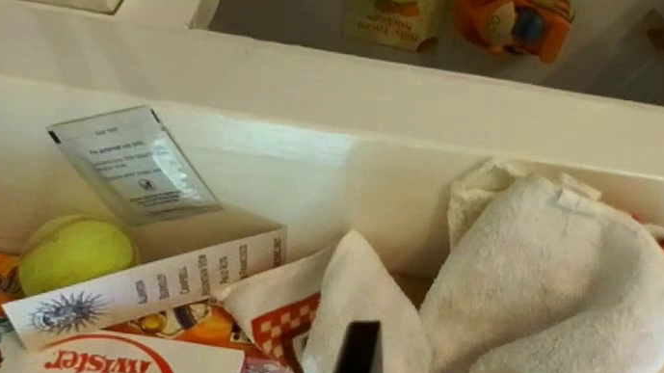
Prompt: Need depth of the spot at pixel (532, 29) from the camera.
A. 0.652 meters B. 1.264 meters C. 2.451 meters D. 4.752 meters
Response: A.

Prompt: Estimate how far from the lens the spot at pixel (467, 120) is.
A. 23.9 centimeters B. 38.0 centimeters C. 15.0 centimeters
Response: B.

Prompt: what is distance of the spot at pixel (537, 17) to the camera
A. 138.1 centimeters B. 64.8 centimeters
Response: B.

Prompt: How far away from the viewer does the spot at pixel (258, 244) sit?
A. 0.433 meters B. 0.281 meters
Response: A.

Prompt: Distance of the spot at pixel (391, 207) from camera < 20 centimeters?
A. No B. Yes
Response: A.

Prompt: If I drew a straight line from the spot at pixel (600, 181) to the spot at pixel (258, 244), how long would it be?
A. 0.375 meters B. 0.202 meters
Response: B.

